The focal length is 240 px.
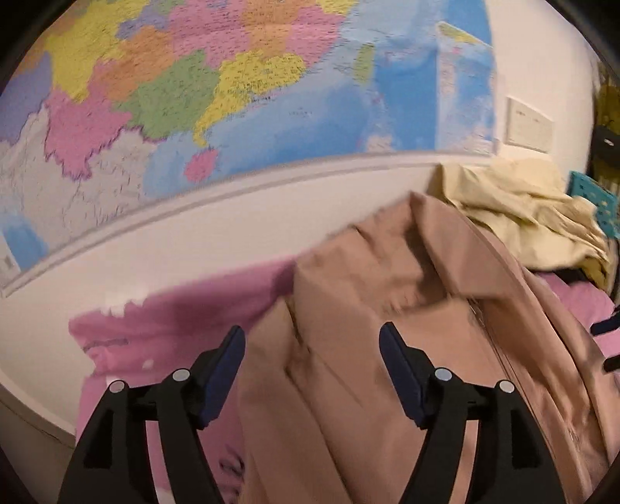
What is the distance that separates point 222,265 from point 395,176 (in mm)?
219

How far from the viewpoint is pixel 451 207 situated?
232 mm

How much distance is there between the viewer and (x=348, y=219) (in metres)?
0.263

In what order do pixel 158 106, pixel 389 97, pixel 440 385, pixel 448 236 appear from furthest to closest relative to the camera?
pixel 448 236 > pixel 389 97 > pixel 158 106 > pixel 440 385

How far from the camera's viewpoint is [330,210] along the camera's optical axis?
0.251 m

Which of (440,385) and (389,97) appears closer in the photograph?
(440,385)

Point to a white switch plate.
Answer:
[529,125]

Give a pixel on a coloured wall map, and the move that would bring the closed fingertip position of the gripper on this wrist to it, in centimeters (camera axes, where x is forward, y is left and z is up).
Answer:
(217, 89), offset (2.1, 8.0, 18.7)

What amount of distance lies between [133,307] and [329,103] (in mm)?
316

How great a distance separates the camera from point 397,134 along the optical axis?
0.213m

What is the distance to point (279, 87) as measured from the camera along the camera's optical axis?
0.538 ft

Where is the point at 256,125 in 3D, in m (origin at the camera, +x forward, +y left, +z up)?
(0.182, 0.048, 0.125)

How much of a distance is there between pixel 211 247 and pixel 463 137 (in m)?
0.336

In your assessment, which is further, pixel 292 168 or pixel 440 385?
pixel 292 168

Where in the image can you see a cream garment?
(519, 209)

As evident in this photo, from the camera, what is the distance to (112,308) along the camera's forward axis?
0.230 m

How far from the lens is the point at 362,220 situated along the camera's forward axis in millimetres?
267

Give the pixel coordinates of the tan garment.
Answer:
(368,310)

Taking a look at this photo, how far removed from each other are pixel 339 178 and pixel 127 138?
0.218 meters

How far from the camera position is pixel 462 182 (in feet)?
0.766

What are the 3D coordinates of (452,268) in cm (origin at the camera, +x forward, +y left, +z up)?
(22.0, -14.9, -0.2)
